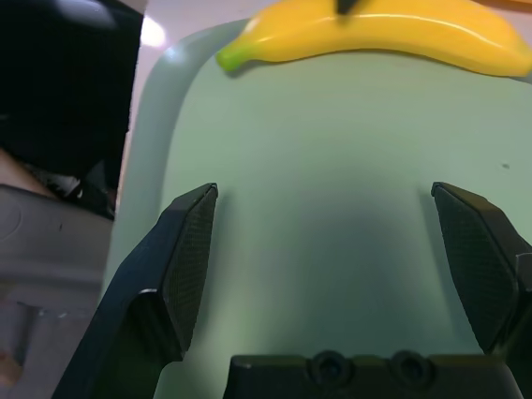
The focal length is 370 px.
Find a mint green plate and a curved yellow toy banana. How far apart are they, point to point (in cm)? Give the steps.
Mint green plate: at (325, 150), depth ≈ 16.7 cm
Curved yellow toy banana: at (437, 24), depth ≈ 19.3 cm
Gap in the image plane ≈ 9.2 cm
Depth gap = 19.3 - 16.7 = 2.6 cm
Total distance = √(gap in the image plane² + depth gap²) = √(9.2² + 2.6²) = 9.6 cm
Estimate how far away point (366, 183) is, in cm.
14.9
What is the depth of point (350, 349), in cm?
10.7
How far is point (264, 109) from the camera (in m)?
0.189
